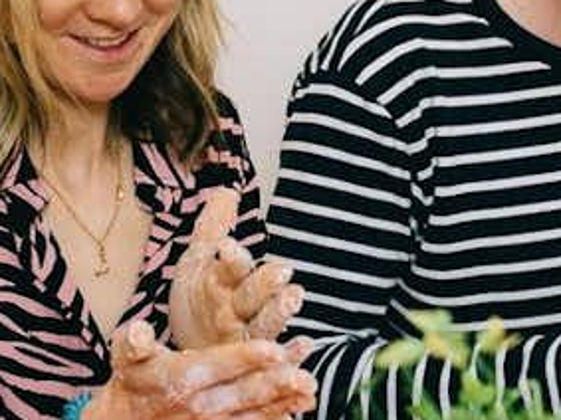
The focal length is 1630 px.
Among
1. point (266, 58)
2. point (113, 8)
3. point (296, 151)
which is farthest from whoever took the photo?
point (266, 58)

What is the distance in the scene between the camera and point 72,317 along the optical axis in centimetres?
157

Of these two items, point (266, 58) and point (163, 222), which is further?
point (266, 58)

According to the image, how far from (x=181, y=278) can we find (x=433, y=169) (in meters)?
0.43

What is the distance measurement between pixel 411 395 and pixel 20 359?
1.31 feet

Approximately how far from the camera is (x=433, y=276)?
1.86 meters

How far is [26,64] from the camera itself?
1.55 m

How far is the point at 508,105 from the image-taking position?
187 cm

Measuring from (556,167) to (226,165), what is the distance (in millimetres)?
412

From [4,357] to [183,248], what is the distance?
0.21 meters

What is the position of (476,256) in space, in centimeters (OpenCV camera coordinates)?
(22, 5, 186)

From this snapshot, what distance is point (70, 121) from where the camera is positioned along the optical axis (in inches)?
65.4

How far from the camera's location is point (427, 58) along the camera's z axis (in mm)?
1847

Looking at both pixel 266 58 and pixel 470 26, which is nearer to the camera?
pixel 470 26

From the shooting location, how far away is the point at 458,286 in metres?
1.87

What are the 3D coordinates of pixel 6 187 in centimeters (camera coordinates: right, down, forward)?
(-26, -2, 156)

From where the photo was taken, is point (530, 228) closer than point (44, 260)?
No

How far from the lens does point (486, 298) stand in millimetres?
1872

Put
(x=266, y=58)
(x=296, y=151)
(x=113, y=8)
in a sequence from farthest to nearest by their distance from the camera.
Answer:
(x=266, y=58)
(x=296, y=151)
(x=113, y=8)

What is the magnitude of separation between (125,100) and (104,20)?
0.19 m

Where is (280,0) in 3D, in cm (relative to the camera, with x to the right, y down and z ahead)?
(0, -29, 224)

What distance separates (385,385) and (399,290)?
7.7 inches

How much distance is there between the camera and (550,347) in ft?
5.41
